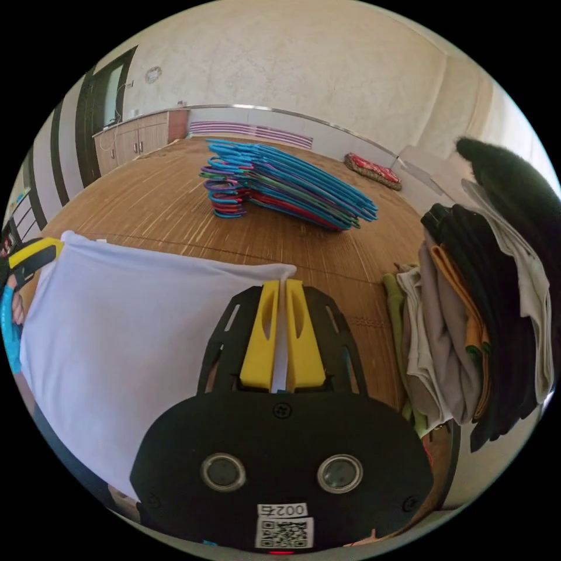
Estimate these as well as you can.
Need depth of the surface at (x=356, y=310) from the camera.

Roughly 10.8in

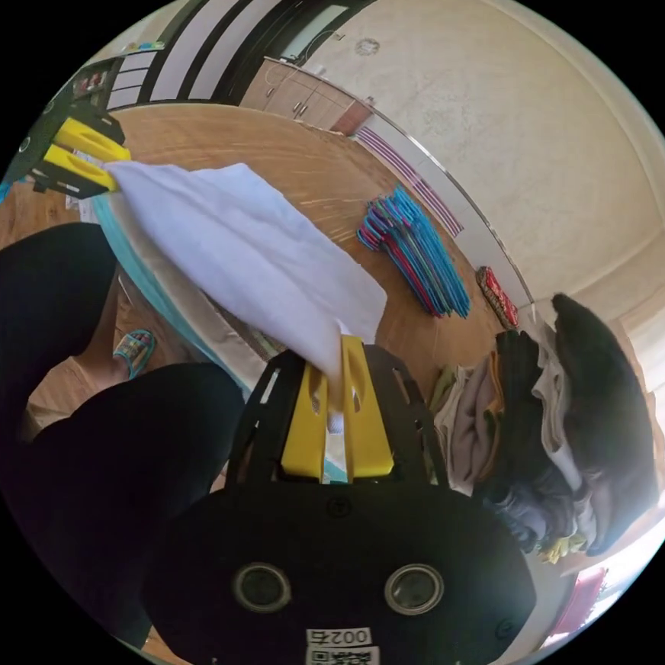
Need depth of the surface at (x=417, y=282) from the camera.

Roughly 22.7in

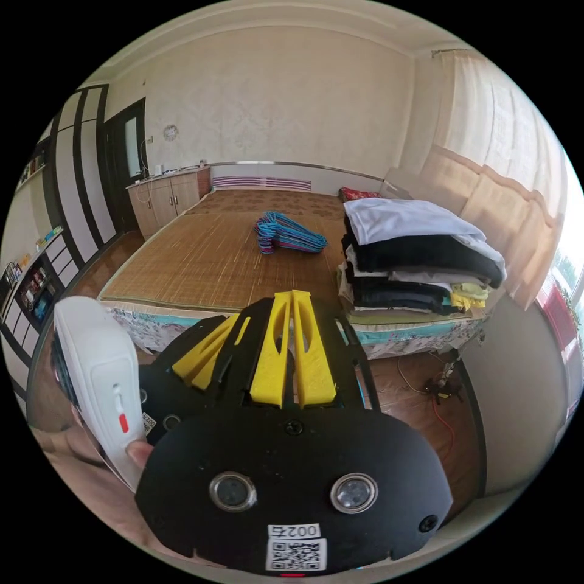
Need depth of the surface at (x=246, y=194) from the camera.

Roughly 70.4in

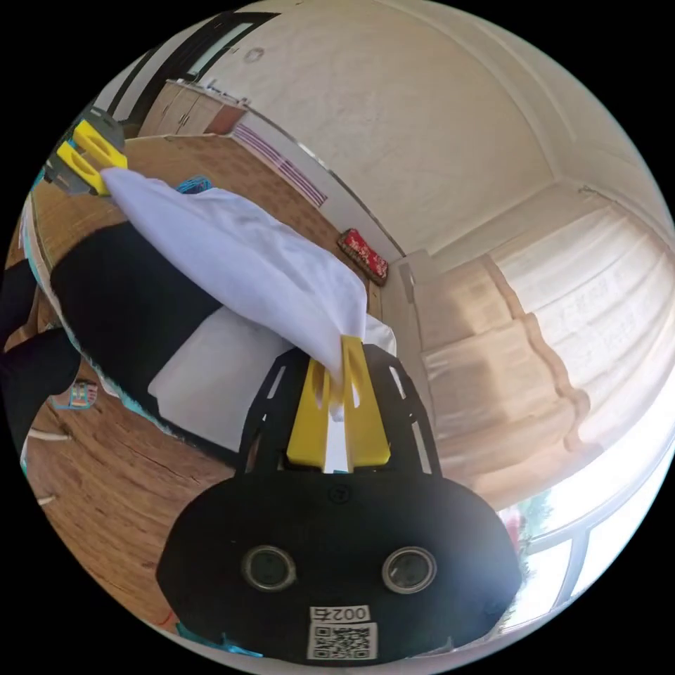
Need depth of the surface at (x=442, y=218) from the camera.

Roughly 67.2in

